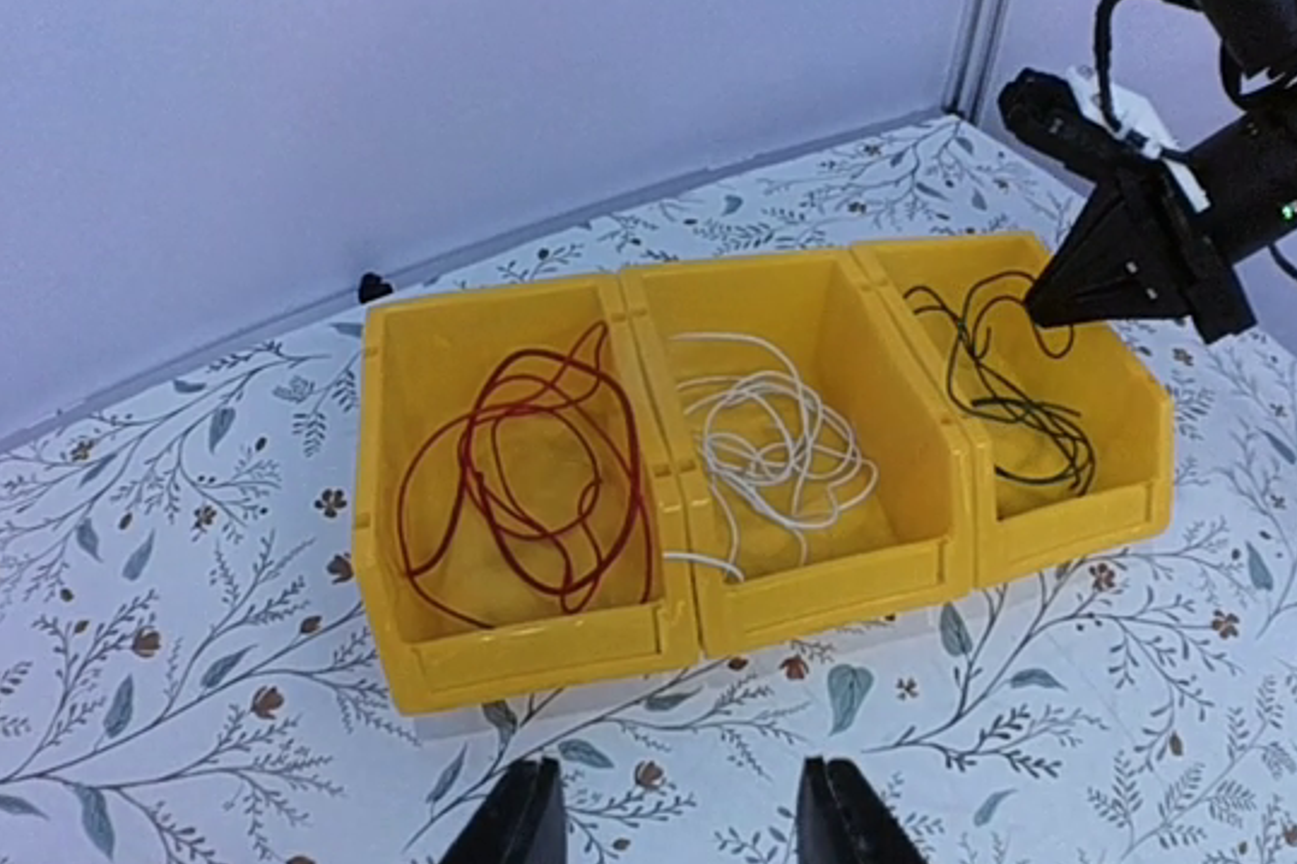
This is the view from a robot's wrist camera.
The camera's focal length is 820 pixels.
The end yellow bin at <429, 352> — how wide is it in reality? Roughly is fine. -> The end yellow bin at <429, 352>: about 0.12 m.
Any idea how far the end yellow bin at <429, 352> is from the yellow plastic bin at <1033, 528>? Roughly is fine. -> About 0.29 m apart.
